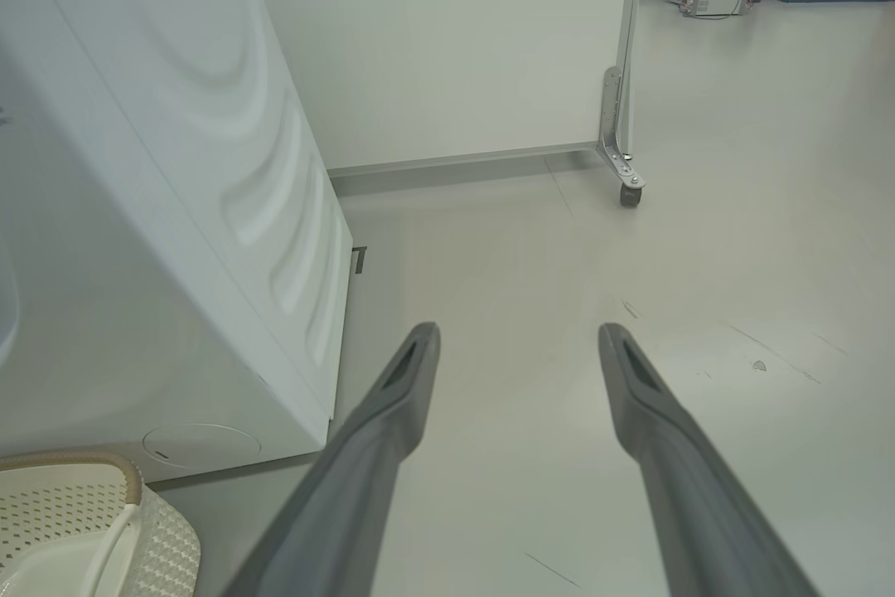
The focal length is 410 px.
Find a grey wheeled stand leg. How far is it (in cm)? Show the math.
Pixel: (633, 183)
Endpoints: (603, 82), (629, 207)
Span in the image = sqrt((629 - 603)^2 + (207 - 82)^2) = 128 px
Real span ≈ 27.7 cm
Depth = focal length * real span / span in the image = 410 * 27.7 / 128 = 88.7 cm
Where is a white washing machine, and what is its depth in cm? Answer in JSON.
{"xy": [162, 239], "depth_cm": 28.1}
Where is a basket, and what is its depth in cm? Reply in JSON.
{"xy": [81, 536], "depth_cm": 45.8}
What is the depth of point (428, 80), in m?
0.810
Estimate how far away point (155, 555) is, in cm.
36.7
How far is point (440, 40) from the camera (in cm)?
76.7
